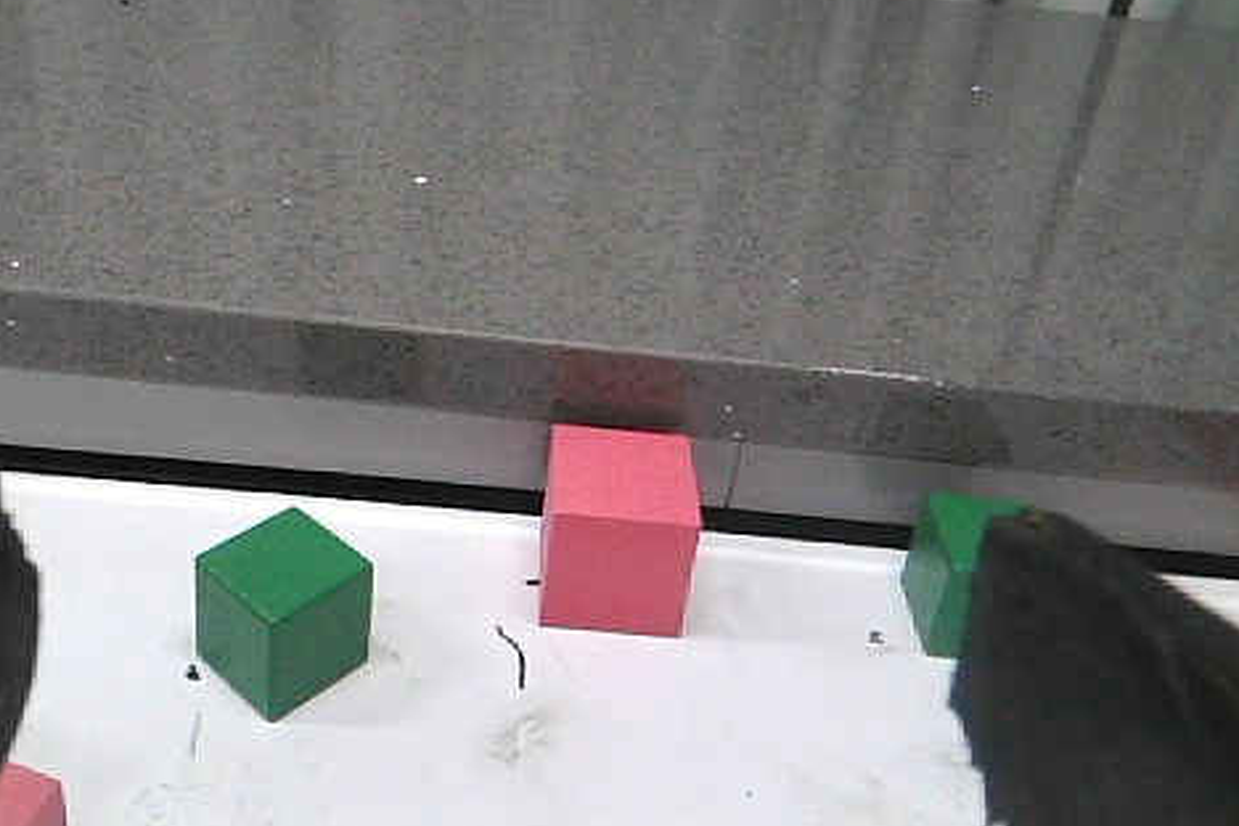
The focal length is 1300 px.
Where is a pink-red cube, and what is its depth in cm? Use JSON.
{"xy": [623, 522], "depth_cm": 50.5}
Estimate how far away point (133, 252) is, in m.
0.583
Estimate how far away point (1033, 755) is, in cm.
9.2
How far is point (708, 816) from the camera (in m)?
0.460
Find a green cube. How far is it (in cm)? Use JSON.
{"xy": [281, 589], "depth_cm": 46.9}
